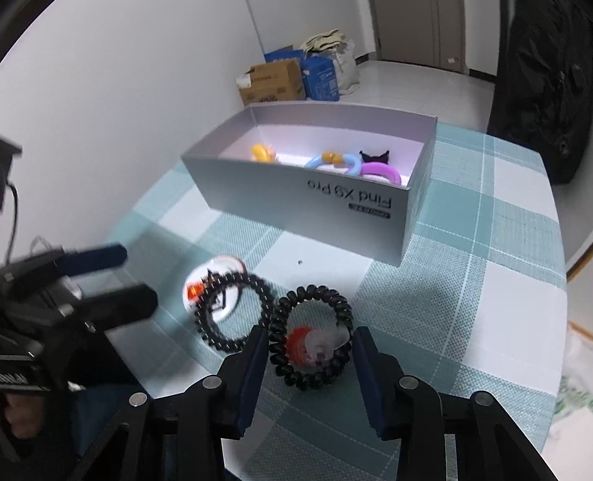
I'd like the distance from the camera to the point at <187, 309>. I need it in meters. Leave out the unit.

0.159

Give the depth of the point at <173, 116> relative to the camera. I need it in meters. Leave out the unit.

0.900

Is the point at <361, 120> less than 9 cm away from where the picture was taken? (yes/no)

No.

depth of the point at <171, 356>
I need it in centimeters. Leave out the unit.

14.6

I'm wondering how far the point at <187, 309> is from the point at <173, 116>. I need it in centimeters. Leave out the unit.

103.4

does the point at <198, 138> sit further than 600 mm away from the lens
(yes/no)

Yes.

